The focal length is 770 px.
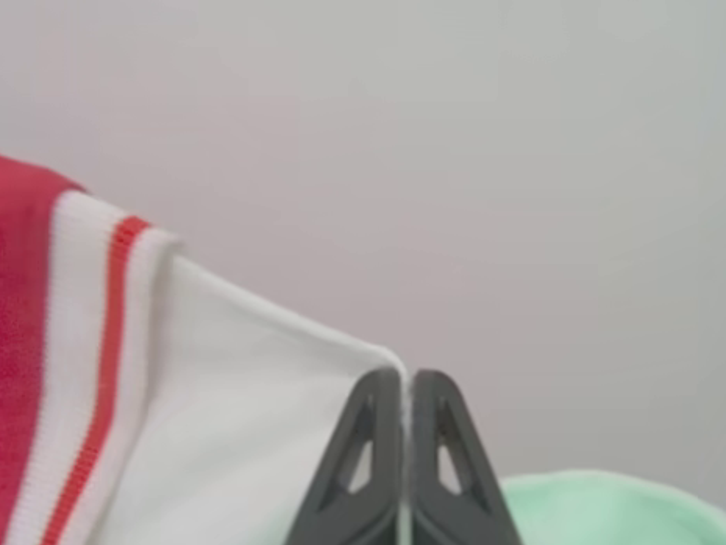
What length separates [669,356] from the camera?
12.12 inches

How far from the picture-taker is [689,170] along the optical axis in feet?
0.910

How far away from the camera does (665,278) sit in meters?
0.298

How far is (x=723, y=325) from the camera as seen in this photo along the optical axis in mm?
295

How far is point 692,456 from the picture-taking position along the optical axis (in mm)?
320
